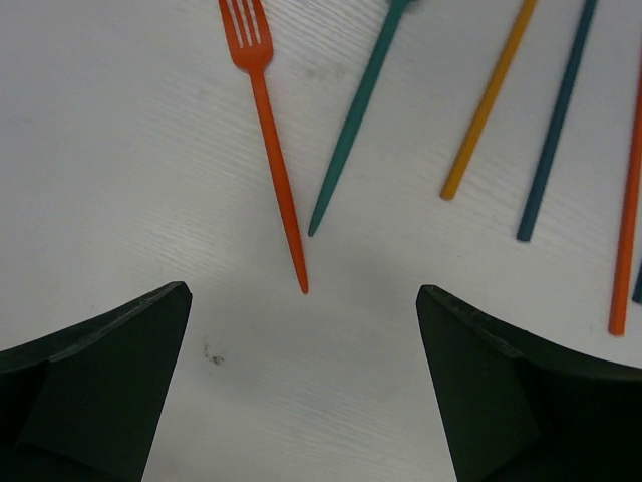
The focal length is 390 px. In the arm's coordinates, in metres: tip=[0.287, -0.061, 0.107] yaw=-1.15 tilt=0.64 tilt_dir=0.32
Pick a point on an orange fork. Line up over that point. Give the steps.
Orange fork: at (248, 37)
Spot straight below the gripper: (298, 240)
Offset right in the image: about -0.025 m
Offset up in the image: about 0.109 m
Image right, in the arm's axes = (cos(yaw), sin(yaw)) = (cos(-1.15), sin(-1.15)) = (0.408, -0.913)
Image up, in the arm's axes = (-sin(yaw), cos(yaw)) = (0.913, 0.408)
Move = offset right * image right + offset up * image up = -0.025 * (0.408, -0.913) + 0.109 * (0.913, 0.408) = (0.089, 0.067) m
New position = tip + move = (0.287, -0.061) + (0.089, 0.067) = (0.376, 0.006) m
Length of the move = sqrt(0.089^2 + 0.067^2) = 0.111 m
Lined up to begin with (within 0.02 m)? 0.111 >= 0.02, so no
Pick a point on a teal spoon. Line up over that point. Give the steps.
Teal spoon: at (342, 148)
Spot straight below the gripper: (298, 240)
Offset right in the image: about 0.025 m
Offset up in the image: about 0.053 m
Image right, in the arm's axes = (cos(yaw), sin(yaw)) = (cos(-1.15), sin(-1.15)) = (0.408, -0.913)
Image up, in the arm's axes = (-sin(yaw), cos(yaw)) = (0.913, 0.408)
Move = offset right * image right + offset up * image up = 0.025 * (0.408, -0.913) + 0.053 * (0.913, 0.408) = (0.059, -0.001) m
New position = tip + move = (0.287, -0.061) + (0.059, -0.001) = (0.346, -0.062) m
Length of the move = sqrt(0.059^2 + (-0.001)^2) = 0.059 m
Lined up to begin with (within 0.02 m)? 0.059 >= 0.02, so no
